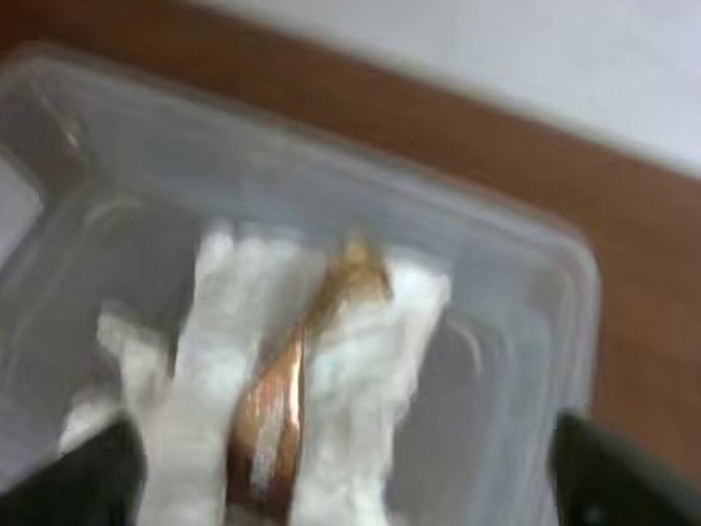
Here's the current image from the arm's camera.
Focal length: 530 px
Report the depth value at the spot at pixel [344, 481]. 28.1 cm
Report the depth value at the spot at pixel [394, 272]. 31.5 cm
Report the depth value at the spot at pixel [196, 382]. 28.4 cm
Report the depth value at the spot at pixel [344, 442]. 28.8 cm
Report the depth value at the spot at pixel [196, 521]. 28.1 cm
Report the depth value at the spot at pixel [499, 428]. 30.8 cm
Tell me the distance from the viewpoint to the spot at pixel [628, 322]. 34.4 cm
